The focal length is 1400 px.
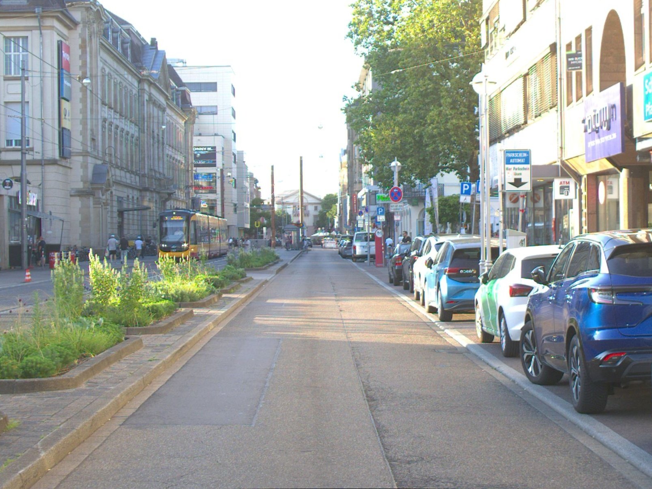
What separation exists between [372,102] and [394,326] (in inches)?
2034

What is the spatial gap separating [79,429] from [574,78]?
1157 inches

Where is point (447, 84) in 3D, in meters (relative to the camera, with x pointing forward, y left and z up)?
(70.60, -6.15, 8.07)

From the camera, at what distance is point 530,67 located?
152 feet

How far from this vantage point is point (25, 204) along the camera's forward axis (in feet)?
254

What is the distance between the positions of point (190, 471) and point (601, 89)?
89.6ft

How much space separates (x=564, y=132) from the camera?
40.0 meters

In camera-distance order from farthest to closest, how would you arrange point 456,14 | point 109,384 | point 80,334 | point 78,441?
point 456,14 > point 80,334 > point 109,384 > point 78,441

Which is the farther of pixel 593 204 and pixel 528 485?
pixel 593 204

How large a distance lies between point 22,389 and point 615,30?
22791 millimetres

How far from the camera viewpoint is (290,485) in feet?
29.7

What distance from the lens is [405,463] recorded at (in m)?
9.94

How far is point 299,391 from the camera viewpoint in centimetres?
1471

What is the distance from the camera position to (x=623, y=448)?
35.0 ft

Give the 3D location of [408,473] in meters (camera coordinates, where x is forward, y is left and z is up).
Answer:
(9.54, -0.56, -1.55)

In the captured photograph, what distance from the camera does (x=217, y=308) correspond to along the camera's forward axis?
2935cm

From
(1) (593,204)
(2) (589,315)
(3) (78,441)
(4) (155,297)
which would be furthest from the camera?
(1) (593,204)

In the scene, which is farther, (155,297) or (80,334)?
(155,297)

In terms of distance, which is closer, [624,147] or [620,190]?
[624,147]

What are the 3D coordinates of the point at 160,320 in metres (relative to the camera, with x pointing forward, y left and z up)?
(22.02, 2.60, -1.19)

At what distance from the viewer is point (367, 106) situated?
76.2 m

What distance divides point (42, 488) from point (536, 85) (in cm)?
3798

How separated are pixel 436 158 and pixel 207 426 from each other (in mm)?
57463
